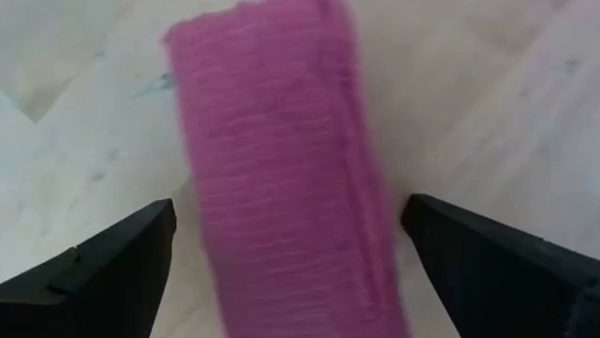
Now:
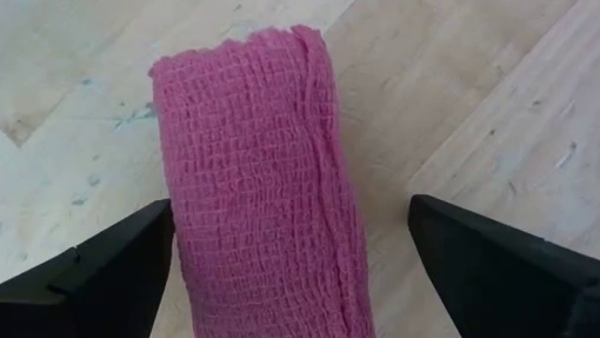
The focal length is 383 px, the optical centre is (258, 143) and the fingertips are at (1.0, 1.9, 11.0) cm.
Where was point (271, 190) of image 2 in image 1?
[292, 155]
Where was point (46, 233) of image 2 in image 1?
[65, 210]
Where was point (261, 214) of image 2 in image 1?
[282, 180]
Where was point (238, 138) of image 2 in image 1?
[256, 102]
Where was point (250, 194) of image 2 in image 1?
[270, 160]
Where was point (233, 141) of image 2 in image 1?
[251, 105]
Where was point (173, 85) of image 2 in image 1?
[188, 49]
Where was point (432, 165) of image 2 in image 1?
[461, 128]
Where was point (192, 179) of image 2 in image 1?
[210, 146]
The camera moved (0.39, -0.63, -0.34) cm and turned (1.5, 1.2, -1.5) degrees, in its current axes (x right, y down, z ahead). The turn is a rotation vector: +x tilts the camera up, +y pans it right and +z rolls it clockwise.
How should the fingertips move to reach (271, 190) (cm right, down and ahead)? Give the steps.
Same point in image 1: (292, 155)
Lens distortion: small
With the camera's turn undone = (292, 155) rotated by (-1.5, -1.2, 1.5) degrees = (284, 166)
Disparity in y = 166 - 190 = -24 px
Pixels from centre = 166 - 143 = 23 px
Depth = (focal length · move down - pixels from centre · move ahead) / disparity = (383 · (-0.63) - 23 · (-0.34)) / (-24) = (-241.29 - (-7.82)) / (-24) = -233.47 / (-24) = 9.7 cm
Right of the camera = (x - centre x) · depth / focal length = (271 - 258) · 9.7 / 383 = 0.3 cm
Down from the camera = (y - centre y) · depth / focal length = (190 - 143) · 9.7 / 383 = 1.2 cm
From the fingertips = (right, down, depth) - fingertips = (0.3, 1.2, 9.7) - (1.0, 1.9, 11.0) = (-0.7, -0.7, -1.3) cm
Between the fingers? maybe
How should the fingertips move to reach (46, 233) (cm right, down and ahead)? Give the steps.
Same point in image 1: (65, 210)
Lens distortion: small
With the camera's turn undone = (65, 210) rotated by (-1.5, -1.2, 1.5) degrees = (52, 216)
Disparity in y = 216 - 233 = -17 px
Pixels from centre = 216 - 143 = 73 px
Depth = (focal length · move down - pixels from centre · move ahead) / disparity = (383 · (-0.63) - 73 · (-0.34)) / (-17) = (-241.29 - (-24.82)) / (-17) = -216.47 / (-17) = 12.7 cm
Right of the camera = (x - centre x) · depth / focal length = (46 - 258) · 12.7 / 383 = -7.0 cm
Down from the camera = (y - centre y) · depth / focal length = (233 - 143) · 12.7 / 383 = 3.0 cm
From the fingertips = (right, down, depth) - fingertips = (-7.0, 3.0, 12.7) - (1.0, 1.9, 11.0) = (-8.0, 1.1, 1.7) cm
Between the fingers? no
